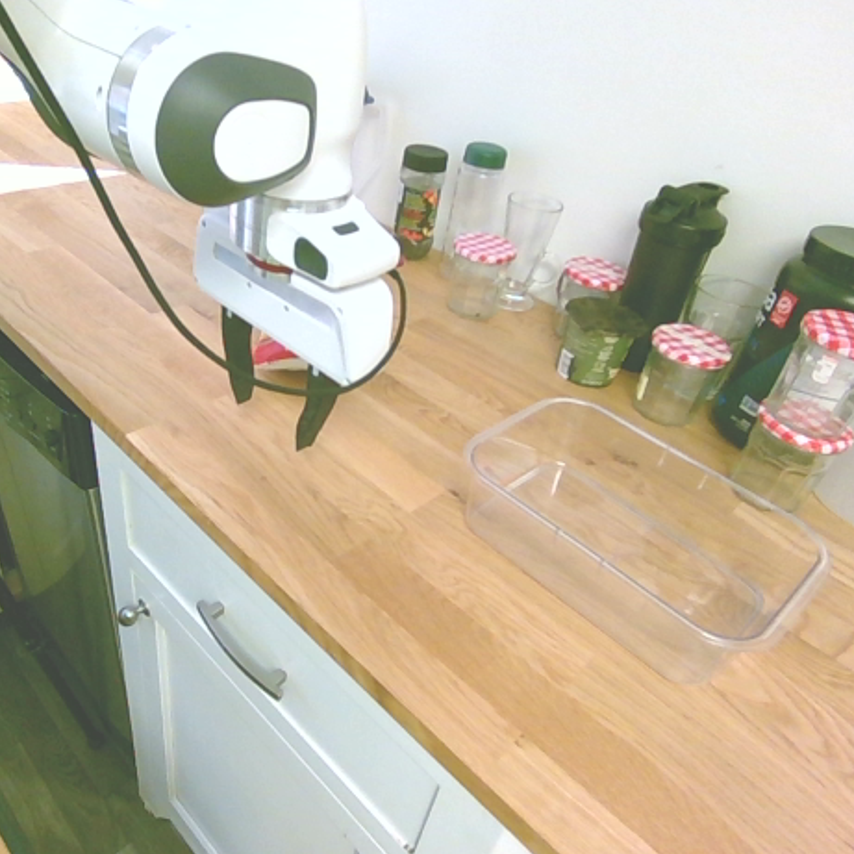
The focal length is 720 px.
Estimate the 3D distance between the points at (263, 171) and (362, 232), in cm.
10.6
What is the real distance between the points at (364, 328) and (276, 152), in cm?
13.7
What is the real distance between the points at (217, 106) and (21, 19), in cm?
12.8
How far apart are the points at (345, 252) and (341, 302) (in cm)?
3.4
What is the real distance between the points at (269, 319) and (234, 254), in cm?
6.1
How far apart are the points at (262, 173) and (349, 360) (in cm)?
15.0
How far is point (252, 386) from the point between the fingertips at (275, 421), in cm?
4.3
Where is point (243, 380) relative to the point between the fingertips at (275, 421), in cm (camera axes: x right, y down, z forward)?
-2.9, -3.7, 0.3
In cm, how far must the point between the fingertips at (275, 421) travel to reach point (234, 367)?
6.1
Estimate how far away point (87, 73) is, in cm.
41.9
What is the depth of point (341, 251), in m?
0.487
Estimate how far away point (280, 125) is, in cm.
41.4
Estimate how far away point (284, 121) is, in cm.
41.4
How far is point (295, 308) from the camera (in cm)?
54.7
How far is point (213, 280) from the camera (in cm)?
61.0
